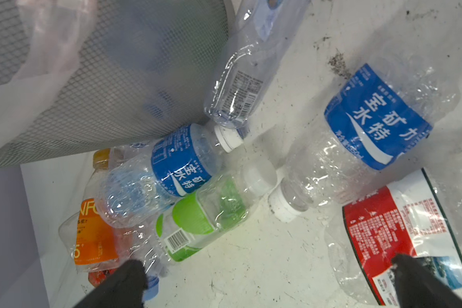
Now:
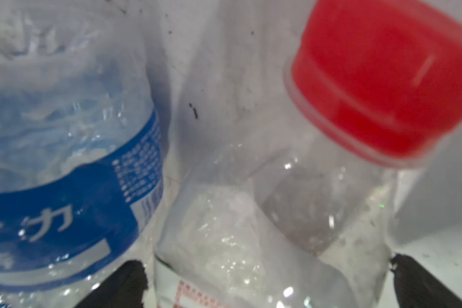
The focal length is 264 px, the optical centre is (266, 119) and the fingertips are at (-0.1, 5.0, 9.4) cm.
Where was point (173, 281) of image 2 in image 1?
[425, 194]
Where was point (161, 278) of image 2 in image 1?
[415, 185]
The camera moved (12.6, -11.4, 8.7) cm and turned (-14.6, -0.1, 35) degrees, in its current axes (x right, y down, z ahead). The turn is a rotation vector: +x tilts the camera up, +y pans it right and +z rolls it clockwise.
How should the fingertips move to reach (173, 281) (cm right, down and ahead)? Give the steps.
Same point in image 1: (425, 194)
Lens distortion: small
Without the rotation = (425, 194) rotated by (14.6, 0.1, -35) degrees = (421, 24)
Parallax in y = 24 - 281 = -257 px
Pixels from centre = 24 - 119 = -95 px
Depth = (focal length × move down - pixels from centre × move ahead) / parallax = (264 × (-11.4) - (-95) × 8.7) / (-257) = (-3009.6 - (-826.5)) / (-257) = -2183.1 / (-257) = 8.5 cm
Right of the camera ≈ -3.0 cm
Down from the camera ≈ 4.9 cm
Offset = (right, down, depth) - fingertips = (-3.0, 4.9, 8.5) - (-0.1, 5.0, 9.4) = (-2.9, -0.1, -0.9) cm
Between the fingers? maybe
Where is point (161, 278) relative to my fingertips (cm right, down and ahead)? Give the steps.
Same point in image 1: (415, 185)
Lens distortion: small
Without the rotation = (415, 185) rotated by (14.6, 0.1, -35) degrees = (408, 22)
Parallax in y = 22 - 278 = -256 px
Pixels from centre = 22 - 119 = -97 px
Depth = (focal length × move down - pixels from centre × move ahead) / parallax = (264 × (-11.4) - (-97) × 8.7) / (-256) = (-3009.6 - (-843.9)) / (-256) = -2165.7 / (-256) = 8.5 cm
Right of the camera ≈ -3.4 cm
Down from the camera ≈ 4.8 cm
Offset = (right, down, depth) - fingertips = (-3.4, 4.8, 8.5) - (-0.1, 5.0, 9.4) = (-3.3, -0.2, -0.9) cm
Between the fingers? maybe
